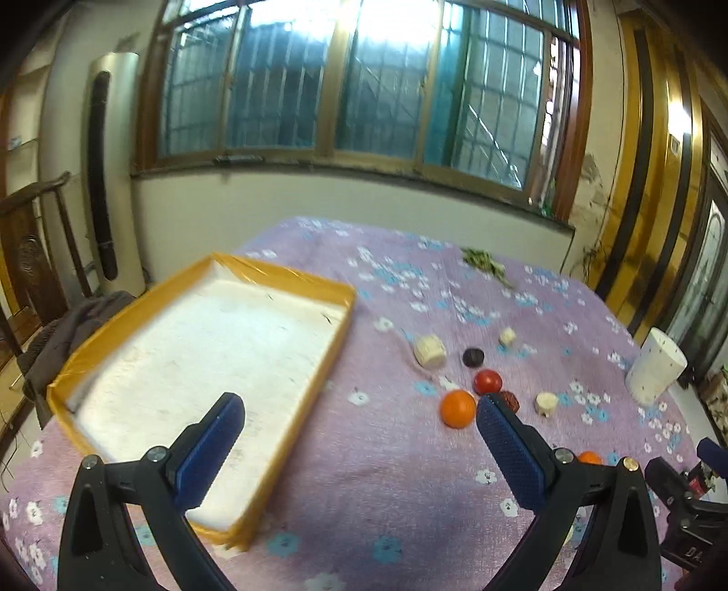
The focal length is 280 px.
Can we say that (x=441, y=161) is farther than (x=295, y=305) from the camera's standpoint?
Yes

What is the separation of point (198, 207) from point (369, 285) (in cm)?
143.4

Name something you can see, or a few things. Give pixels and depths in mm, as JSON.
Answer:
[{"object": "red tomato", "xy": [487, 381], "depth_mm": 263}, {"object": "yellow tray", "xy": [314, 387], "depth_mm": 226}, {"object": "orange", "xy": [457, 408], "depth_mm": 228}]

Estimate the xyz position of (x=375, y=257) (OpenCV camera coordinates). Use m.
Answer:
(0.032, -0.108, 0.540)

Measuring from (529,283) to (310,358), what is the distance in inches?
21.48

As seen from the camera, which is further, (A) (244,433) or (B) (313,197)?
(B) (313,197)

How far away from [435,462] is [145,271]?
225.7 cm

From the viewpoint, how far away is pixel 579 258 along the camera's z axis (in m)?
1.197

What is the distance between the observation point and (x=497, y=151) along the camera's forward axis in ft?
3.905

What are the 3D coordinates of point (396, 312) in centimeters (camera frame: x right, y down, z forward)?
(5.2, -0.1, 39.3)

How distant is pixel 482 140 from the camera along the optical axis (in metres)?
1.175

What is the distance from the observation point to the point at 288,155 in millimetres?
1284

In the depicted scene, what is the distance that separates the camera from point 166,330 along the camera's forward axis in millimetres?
277

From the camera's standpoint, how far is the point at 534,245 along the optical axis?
4.013 ft

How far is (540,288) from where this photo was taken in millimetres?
554

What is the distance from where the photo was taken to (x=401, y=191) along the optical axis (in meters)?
1.209

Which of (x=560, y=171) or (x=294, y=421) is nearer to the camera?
(x=294, y=421)

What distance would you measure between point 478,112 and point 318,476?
162.2 cm
